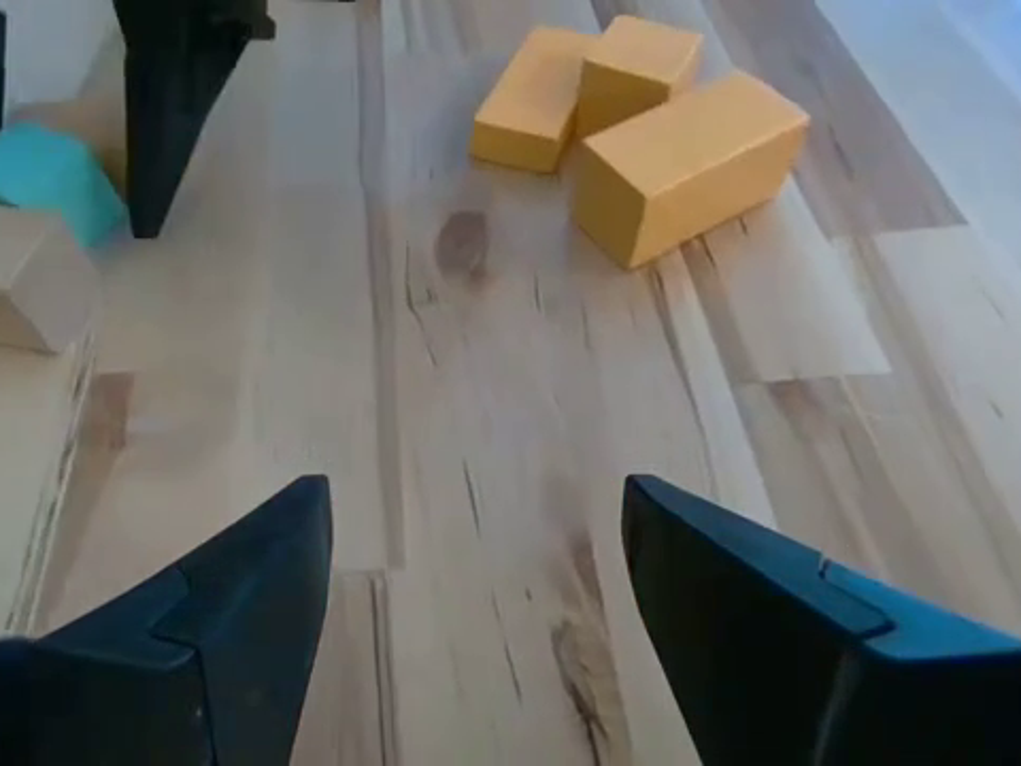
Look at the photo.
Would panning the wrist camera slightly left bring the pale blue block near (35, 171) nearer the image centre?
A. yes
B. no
A.
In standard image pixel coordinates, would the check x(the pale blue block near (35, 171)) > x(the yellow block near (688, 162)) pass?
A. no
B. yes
A.
